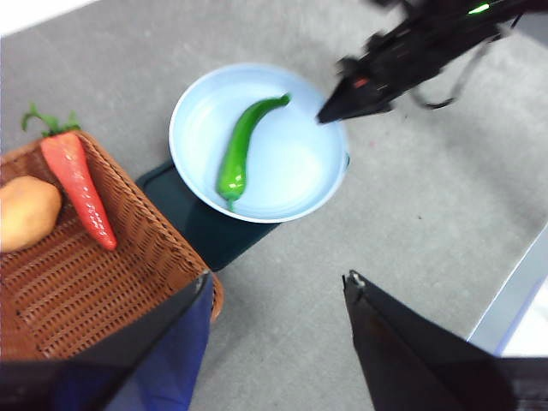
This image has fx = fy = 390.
Q1. how far are the fingertips from the pepper located at x=62, y=145?
1) 131.1 centimetres
2) 71.5 centimetres
3) 21.3 centimetres
4) 39.0 centimetres
A1. 4

Q2. How far does the hand have to reach forward to get level with the dark tray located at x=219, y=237?
1) 63.8 centimetres
2) 31.4 centimetres
3) 44.8 centimetres
A2. 2

Q3. Estimate the distance between the camera and the wicker basket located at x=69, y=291.
1) 71.5 centimetres
2) 41.2 centimetres
A3. 2

Q4. From the jaws, how far left or right is the pale blue plate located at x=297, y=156?
1) 2.4 centimetres right
2) 2.4 centimetres left
A4. 1

Q5. With depth held fixed, what translation aligns the gripper with the wicker basket?
1) 22.2 centimetres left, 15.7 centimetres down
2) 22.2 centimetres left, 15.7 centimetres up
3) 22.2 centimetres right, 15.7 centimetres down
4) 22.2 centimetres right, 15.7 centimetres up
A5. 1

